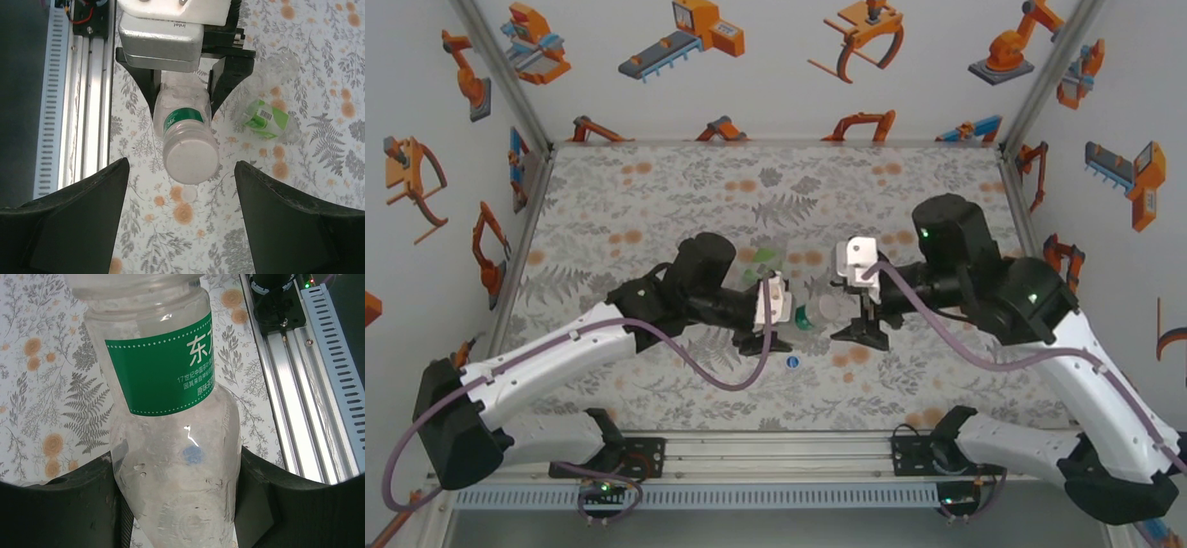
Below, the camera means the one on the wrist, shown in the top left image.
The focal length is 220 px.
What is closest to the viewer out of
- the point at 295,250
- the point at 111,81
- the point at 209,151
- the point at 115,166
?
the point at 295,250

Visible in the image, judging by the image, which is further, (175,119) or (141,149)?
(141,149)

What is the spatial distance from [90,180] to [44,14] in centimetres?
51.9

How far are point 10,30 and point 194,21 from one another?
0.52 meters

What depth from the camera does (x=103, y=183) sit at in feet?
0.34

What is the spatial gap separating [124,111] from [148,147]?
0.09 metres

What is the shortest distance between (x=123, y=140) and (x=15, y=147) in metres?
0.20

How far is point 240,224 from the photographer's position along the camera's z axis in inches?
18.43

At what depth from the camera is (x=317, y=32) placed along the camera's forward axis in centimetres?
58.5

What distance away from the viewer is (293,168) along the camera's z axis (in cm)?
51.1

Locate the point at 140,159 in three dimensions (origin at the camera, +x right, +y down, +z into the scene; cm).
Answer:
(-8.7, 4.6, 45.3)

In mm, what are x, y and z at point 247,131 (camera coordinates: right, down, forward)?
(143, -10, 504)

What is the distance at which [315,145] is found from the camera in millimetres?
530

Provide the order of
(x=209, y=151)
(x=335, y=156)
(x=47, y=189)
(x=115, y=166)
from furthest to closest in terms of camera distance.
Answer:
(x=335, y=156) > (x=47, y=189) > (x=209, y=151) > (x=115, y=166)

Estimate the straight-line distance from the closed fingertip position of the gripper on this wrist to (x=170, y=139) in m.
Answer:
0.02

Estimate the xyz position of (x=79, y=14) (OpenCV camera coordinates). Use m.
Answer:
(-0.221, -0.258, 0.469)

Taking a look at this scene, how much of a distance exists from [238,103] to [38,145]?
421 millimetres

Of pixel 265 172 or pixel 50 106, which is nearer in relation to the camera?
pixel 50 106

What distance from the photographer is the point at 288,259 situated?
0.08m

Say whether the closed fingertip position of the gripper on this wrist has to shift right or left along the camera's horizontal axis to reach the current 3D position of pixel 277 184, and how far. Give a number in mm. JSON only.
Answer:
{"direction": "right", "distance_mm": 44}

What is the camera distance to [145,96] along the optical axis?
0.23 meters

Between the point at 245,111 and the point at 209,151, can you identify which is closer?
the point at 209,151

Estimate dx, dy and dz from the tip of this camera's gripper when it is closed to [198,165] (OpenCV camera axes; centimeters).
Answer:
(1.2, 0.1, 0.6)

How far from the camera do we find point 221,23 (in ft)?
0.35

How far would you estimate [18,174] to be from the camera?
410 mm

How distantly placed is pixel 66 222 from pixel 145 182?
0.38 metres

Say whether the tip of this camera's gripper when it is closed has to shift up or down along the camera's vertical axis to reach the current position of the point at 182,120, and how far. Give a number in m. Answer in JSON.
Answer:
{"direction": "up", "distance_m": 0.031}
